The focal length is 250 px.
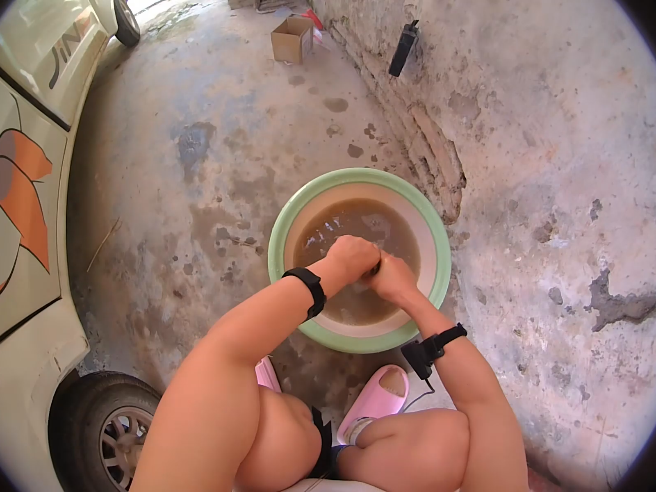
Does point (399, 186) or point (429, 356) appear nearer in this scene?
point (429, 356)

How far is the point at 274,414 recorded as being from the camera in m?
0.20

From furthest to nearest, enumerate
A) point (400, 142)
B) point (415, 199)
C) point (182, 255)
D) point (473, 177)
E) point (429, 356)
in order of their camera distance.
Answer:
point (400, 142) > point (182, 255) > point (415, 199) > point (473, 177) > point (429, 356)

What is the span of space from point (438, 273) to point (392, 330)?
150mm

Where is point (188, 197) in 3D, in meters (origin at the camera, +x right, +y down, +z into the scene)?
(-0.381, -0.132, 0.609)

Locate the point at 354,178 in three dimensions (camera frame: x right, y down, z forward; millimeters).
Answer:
(56, -139, 511)

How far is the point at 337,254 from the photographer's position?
1.285ft

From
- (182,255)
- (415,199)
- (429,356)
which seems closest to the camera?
(429,356)

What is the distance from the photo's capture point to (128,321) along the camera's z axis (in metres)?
0.54

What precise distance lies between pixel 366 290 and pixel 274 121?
0.53m

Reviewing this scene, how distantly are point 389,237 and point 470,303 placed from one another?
0.28 metres

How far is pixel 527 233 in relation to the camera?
32.4 centimetres

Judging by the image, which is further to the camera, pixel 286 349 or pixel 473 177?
pixel 286 349

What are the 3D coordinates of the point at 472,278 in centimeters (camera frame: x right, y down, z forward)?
(34.5, 7.7, 53.1)

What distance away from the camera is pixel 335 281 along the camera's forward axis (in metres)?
0.36

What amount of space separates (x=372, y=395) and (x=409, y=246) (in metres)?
0.36

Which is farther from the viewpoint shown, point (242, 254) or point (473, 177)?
point (242, 254)

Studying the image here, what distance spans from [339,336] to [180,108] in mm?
837

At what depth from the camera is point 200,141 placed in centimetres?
63.8

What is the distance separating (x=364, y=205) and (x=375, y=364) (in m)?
0.38

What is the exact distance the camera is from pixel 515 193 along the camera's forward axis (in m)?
0.33

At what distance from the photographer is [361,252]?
0.41 metres

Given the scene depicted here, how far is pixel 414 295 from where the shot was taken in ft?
1.27
